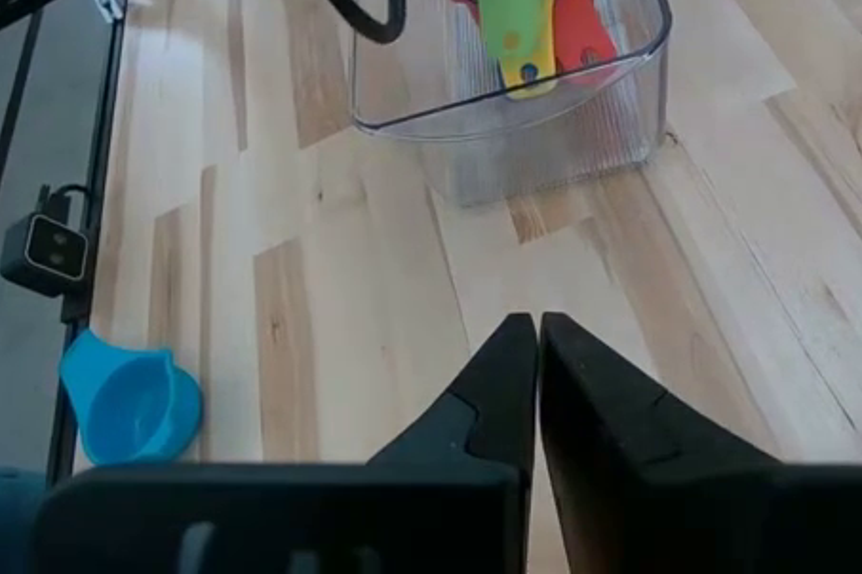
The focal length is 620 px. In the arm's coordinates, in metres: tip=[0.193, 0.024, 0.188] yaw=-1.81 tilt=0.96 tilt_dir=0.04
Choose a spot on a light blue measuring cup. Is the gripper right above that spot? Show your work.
Light blue measuring cup: at (136, 396)
Going straight down, the gripper lands at: (670, 498)
Offset right in the picture ≈ -0.298 m
Offset up in the picture ≈ 0.067 m
Picture right, in the arm's axes = (cos(yaw), sin(yaw)) = (cos(-1.81), sin(-1.81)) = (-0.237, -0.972)
Picture up, in the arm's axes = (-sin(yaw), cos(yaw)) = (0.972, -0.237)
Move = offset right · picture right + offset up · picture up = -0.298 · (-0.237, -0.972) + 0.067 · (0.972, -0.237) = (0.136, 0.274) m
Goal = tip + move = (0.193, 0.024) + (0.136, 0.274) = (0.329, 0.298) m
Distance to move = √(0.136² + 0.274²) = 0.306 m
Lined up (within 0.02 m)? 0.306 ≥ 0.02, so no
